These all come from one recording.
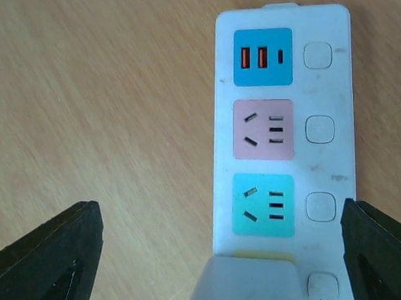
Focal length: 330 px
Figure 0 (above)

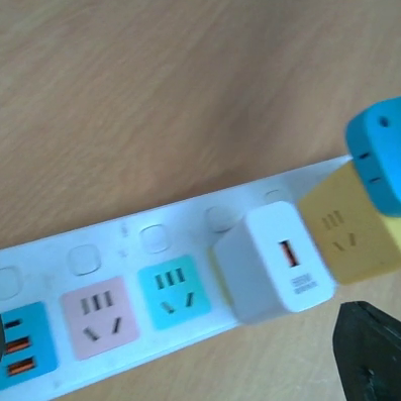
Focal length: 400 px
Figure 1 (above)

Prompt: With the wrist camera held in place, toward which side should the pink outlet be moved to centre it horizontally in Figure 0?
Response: Left

